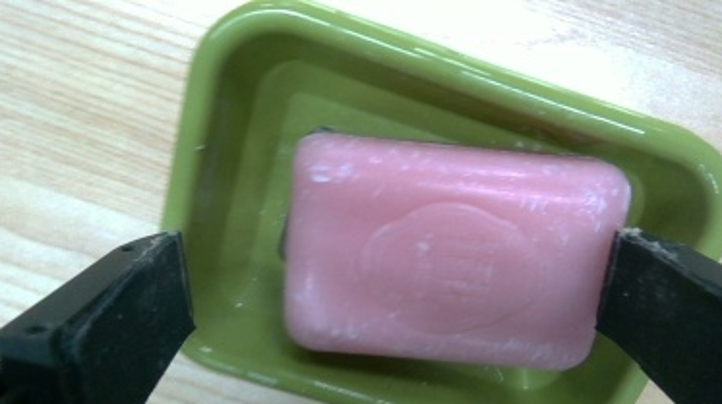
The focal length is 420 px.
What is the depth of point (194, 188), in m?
0.095
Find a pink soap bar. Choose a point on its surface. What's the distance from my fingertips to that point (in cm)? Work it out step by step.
Where the fingertips would meet: at (404, 256), depth ≈ 11.2 cm
Pink soap bar: at (450, 236), depth ≈ 8.2 cm
Ahead = object depth − fingertip depth = 8.2 − 11.2 = -3.0 cm
Right of the fingertips ≈ 0.7 cm
Down from the fingertips ≈ -0.6 cm
Straight-line distance = √(ahead² + right² + down²) = √((-3.0)² + 0.7² + (-0.6)²) = 3.1 cm
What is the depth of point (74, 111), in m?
0.126
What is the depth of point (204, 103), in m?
0.089
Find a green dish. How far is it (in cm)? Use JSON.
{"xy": [300, 68], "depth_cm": 10.5}
